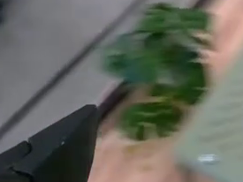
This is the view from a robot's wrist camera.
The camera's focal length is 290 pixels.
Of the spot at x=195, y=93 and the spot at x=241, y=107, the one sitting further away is the spot at x=195, y=93.
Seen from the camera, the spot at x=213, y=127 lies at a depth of 21.4 centimeters.
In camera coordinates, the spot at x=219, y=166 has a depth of 19.5 centimeters.
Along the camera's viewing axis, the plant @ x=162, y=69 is 36.6 centimeters out.
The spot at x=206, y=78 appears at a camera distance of 38.2 centimeters.
